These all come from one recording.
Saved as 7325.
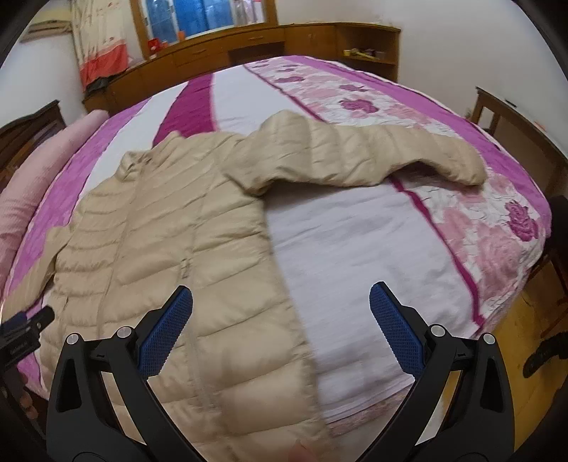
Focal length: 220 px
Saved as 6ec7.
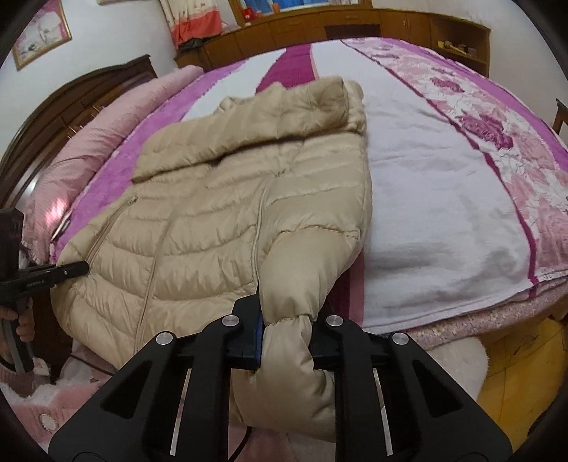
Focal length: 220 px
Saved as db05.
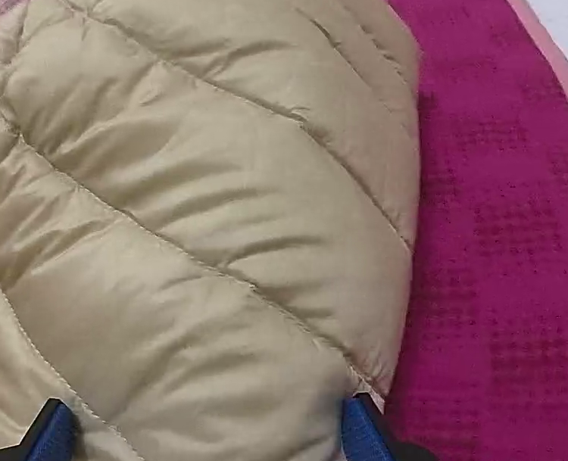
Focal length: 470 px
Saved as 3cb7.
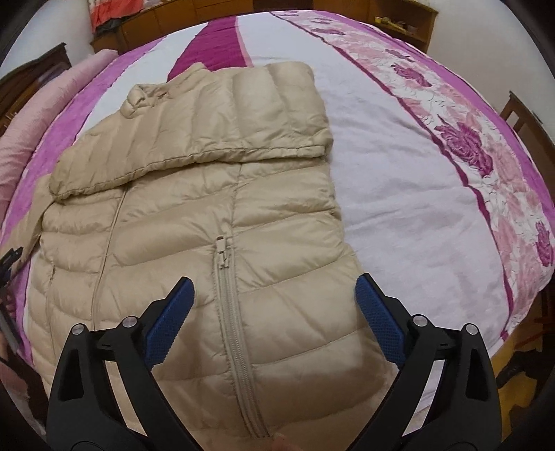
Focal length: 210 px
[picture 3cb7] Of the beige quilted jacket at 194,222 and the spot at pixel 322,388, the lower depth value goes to the spot at pixel 322,388.
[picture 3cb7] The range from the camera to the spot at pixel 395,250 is 15 cm.
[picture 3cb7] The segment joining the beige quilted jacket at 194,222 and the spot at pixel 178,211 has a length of 2 cm.
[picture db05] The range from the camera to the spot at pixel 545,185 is 18 cm.
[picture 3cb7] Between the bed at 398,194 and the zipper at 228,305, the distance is 18 cm.
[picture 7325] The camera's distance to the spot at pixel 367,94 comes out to 49 cm.
